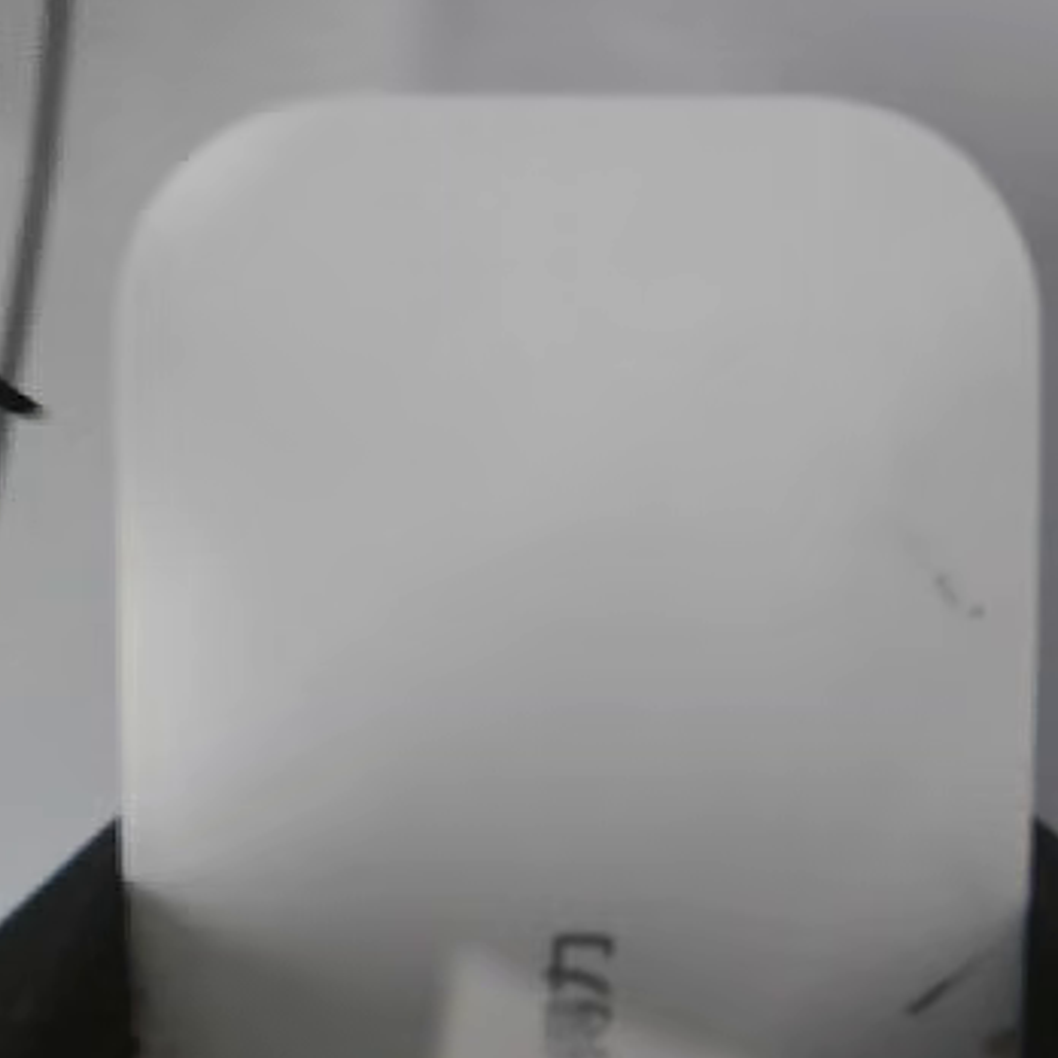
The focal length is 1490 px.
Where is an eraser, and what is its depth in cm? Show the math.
Position in the image: (579, 591)
Opposite edges: (123, 737), (1032, 737)
Size in pixels = 1032 - 123 = 909 px
True size ≈ 6.0 cm
Depth = focal length × true size / size in pixels = 1490 × 6.0 / 909 = 9.8 cm
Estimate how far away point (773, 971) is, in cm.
9.9
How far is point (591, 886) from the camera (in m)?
0.10
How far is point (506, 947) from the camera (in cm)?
9.9
